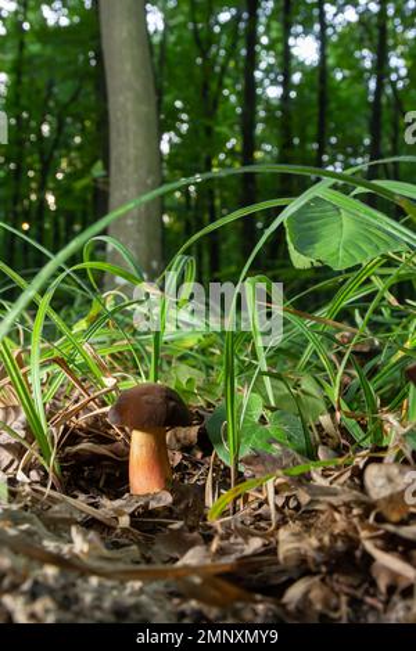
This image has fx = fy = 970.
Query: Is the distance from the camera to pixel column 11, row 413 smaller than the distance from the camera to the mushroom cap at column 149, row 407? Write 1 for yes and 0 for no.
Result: 0
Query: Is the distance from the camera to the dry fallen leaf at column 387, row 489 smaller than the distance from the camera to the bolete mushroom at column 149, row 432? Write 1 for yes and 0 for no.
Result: 1
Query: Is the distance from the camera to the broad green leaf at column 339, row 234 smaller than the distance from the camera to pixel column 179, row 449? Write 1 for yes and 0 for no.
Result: 1
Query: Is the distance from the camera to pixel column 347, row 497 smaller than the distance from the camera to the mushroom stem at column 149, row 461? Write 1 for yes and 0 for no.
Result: 1
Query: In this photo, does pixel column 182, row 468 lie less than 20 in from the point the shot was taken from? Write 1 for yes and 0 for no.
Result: 0
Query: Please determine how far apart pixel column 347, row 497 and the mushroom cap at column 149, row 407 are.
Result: 21.7 cm.
